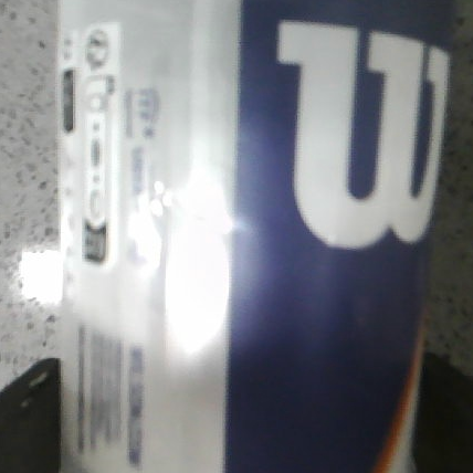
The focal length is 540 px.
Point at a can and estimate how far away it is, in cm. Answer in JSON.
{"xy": [252, 138], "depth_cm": 6.8}
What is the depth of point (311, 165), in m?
0.07
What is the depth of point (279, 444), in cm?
7.4
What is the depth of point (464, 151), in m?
0.14
